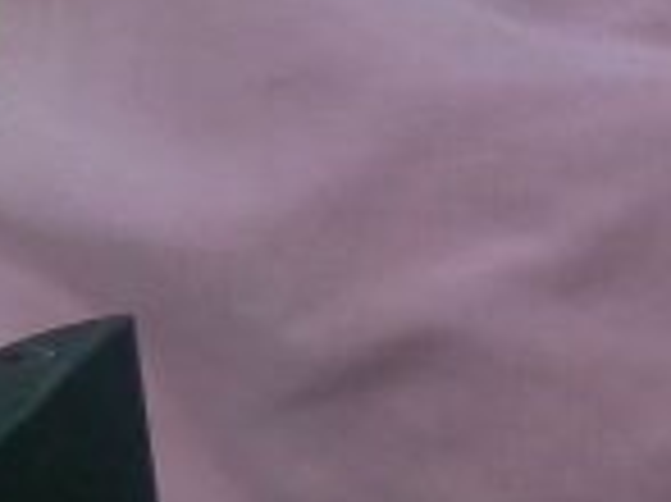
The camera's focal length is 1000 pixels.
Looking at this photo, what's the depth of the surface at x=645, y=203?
From the lens, the surface at x=645, y=203 is about 11.8 cm away.

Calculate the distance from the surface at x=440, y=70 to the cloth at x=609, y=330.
distance from the surface at x=440, y=70 to the cloth at x=609, y=330 is roughly 4.0 cm

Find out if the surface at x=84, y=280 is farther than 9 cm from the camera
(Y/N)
Y

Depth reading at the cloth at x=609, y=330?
Seen from the camera, the cloth at x=609, y=330 lies at a depth of 11.3 cm.

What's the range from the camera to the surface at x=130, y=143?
The surface at x=130, y=143 is at a depth of 14.5 cm.

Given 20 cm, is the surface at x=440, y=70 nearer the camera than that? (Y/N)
Y

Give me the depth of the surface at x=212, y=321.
The surface at x=212, y=321 is at a depth of 12.9 cm.

